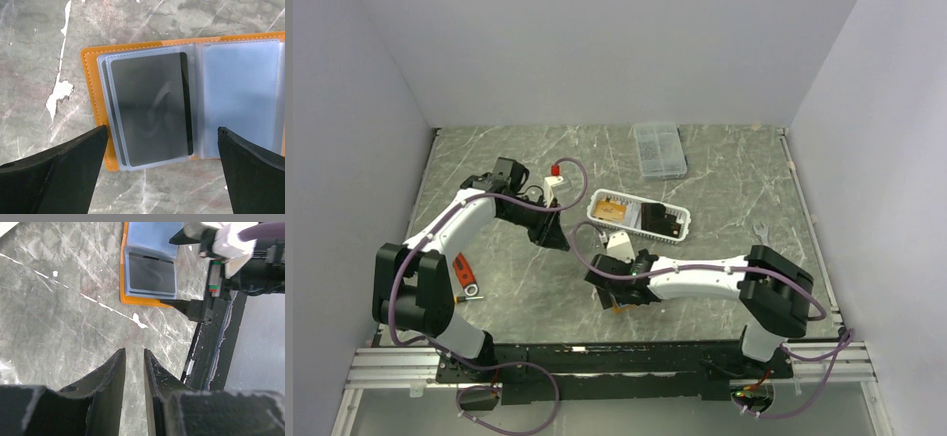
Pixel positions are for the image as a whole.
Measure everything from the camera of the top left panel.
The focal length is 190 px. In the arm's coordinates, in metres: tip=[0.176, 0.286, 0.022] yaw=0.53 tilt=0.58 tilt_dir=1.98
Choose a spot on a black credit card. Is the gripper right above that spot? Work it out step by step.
Black credit card: pixel (149, 107)
Where the gripper would land: (160, 129)
Gap right in the picture ≈ -0.008 m
Gap up in the picture ≈ 0.018 m
Picture right, in the arm's axes = (cos(yaw), sin(yaw)) = (cos(0.53), sin(0.53)) = (0.863, 0.506)
Picture up, in the arm's axes = (-sin(yaw), cos(yaw)) = (-0.506, 0.863)
Move = gap right × picture right + gap up × picture up = -0.008 × (0.863, 0.506) + 0.018 × (-0.506, 0.863) = (-0.016, 0.011) m
Goal = tip + move = (0.176, 0.286) + (-0.016, 0.011) = (0.160, 0.297) m
Distance to move = √((-0.016)² + 0.011²) = 0.019 m
Lined up (within 0.02 m)? 0.019 < 0.02, so yes
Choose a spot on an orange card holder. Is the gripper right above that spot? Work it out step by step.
Orange card holder: pixel (243, 89)
Where the gripper would land: (160, 129)
Gap right in the picture ≈ 0.062 m
Gap up in the picture ≈ 0.032 m
Picture right, in the arm's axes = (cos(yaw), sin(yaw)) = (cos(0.53), sin(0.53)) = (0.863, 0.506)
Picture up, in the arm's axes = (-sin(yaw), cos(yaw)) = (-0.506, 0.863)
Move = gap right × picture right + gap up × picture up = 0.062 × (0.863, 0.506) + 0.032 × (-0.506, 0.863) = (0.037, 0.059) m
Goal = tip + move = (0.176, 0.286) + (0.037, 0.059) = (0.213, 0.345) m
Distance to move = √(0.037² + 0.059²) = 0.070 m
Lined up (within 0.02 m)? 0.070 ≥ 0.02, so no
